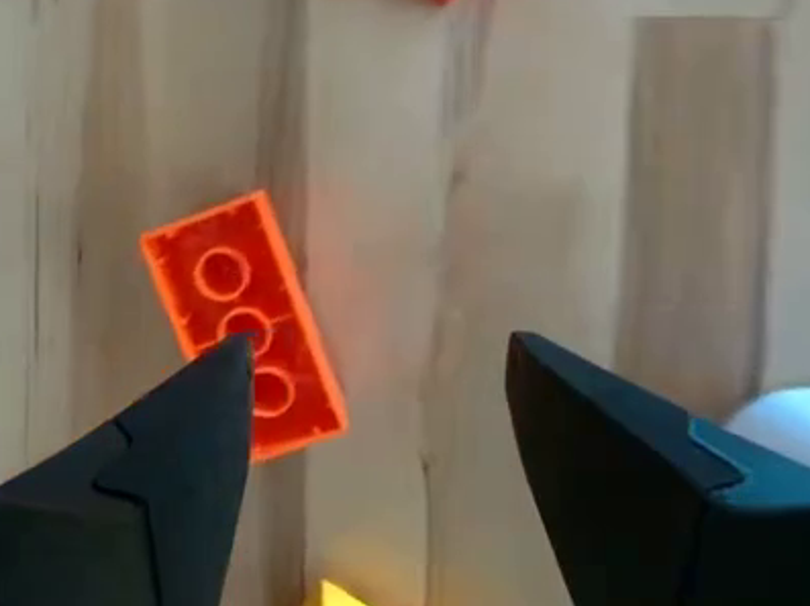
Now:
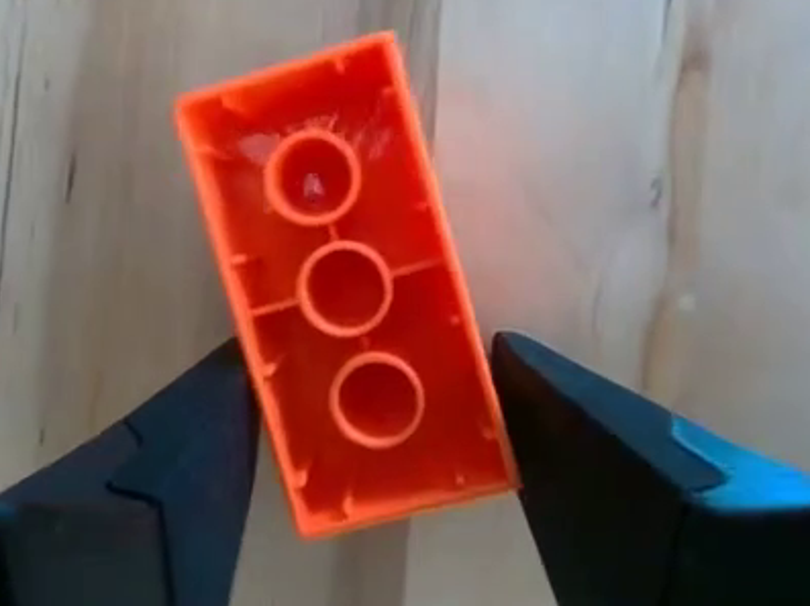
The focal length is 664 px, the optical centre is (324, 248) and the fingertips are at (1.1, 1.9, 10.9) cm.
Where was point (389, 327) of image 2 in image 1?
[270, 353]
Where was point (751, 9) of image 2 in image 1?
[490, 146]
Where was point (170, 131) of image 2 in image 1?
[138, 252]
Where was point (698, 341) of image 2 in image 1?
[465, 335]
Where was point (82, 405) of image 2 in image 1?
[100, 392]
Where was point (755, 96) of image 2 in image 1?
[493, 195]
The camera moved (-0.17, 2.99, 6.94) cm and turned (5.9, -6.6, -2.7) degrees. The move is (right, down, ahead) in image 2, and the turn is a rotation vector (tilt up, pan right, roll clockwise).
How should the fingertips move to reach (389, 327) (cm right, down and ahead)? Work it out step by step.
Match in image 1: (270, 353)
Lens distortion: small
Corrected for the turn = (270, 353) rotated by (-5.9, 6.6, 2.7) degrees = (340, 423)
Parallax in y = 423 - 327 = 96 px
Pixels from centre = 423 - 248 = 175 px
Depth = (focal length × move down - pixels from centre × move ahead) / parallax = (664 × 2.99 - 175 × 6.94) / 96 = (1985.36 - 1214.5) / 96 = 770.86 / 96 = 8.0 cm
Right of the camera = (x - centre x) × depth / focal length = (389 - 324) × 8.0 / 664 = 0.8 cm
Down from the camera = (y - centre y) × depth / focal length = (327 - 248) × 8.0 / 664 = 1.0 cm
Offset = (right, down, depth) - fingertips = (0.8, 1.0, 8.0) - (1.1, 1.9, 10.9) = (-0.3, -0.9, -2.9) cm
Is that point where the fingertips would close? no
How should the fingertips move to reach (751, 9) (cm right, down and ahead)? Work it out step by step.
Match in image 1: (490, 146)
Lens distortion: small
Corrected for the turn = (490, 146) rotated by (-5.9, 6.6, 2.7) degrees = (575, 223)
Parallax in y = 223 - 9 = 214 px
Pixels from centre = 223 - 248 = -25 px
Depth = (focal length × move down - pixels from centre × move ahead) / parallax = (664 × 2.99 - (-25) × 6.94) / 214 = (1985.36 - (-173.5)) / 214 = 2158.86 / 214 = 10.1 cm
Right of the camera = (x - centre x) × depth / focal length = (751 - 324) × 10.1 / 664 = 6.5 cm
Down from the camera = (y - centre y) × depth / focal length = (9 - 248) × 10.1 / 664 = -3.6 cm
Offset = (right, down, depth) - fingertips = (6.5, -3.6, 10.1) - (1.1, 1.9, 10.9) = (5.4, -5.5, -0.8) cm
Is that point where the fingertips would close? no
